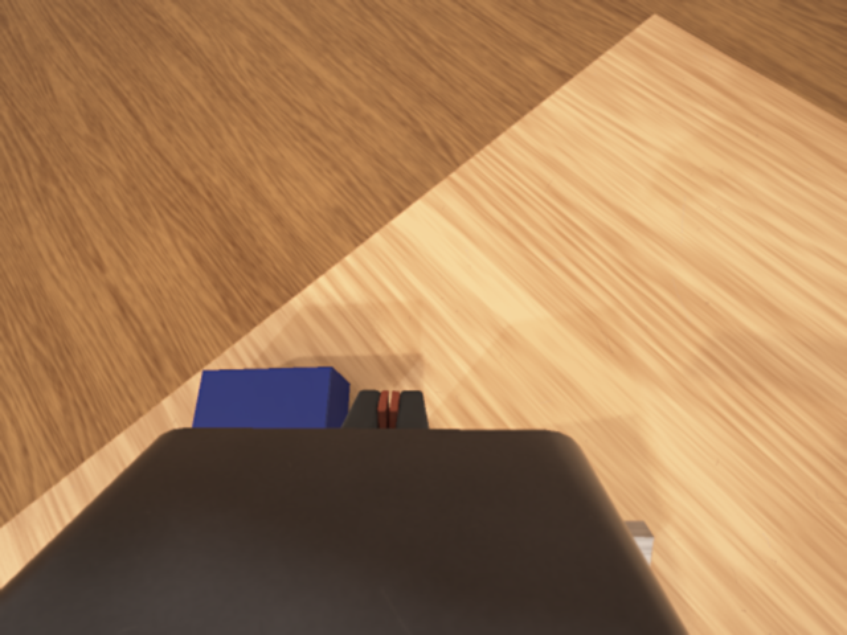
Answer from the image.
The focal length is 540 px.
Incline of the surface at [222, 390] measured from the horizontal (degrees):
0°
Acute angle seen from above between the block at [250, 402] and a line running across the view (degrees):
1°
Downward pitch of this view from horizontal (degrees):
66°
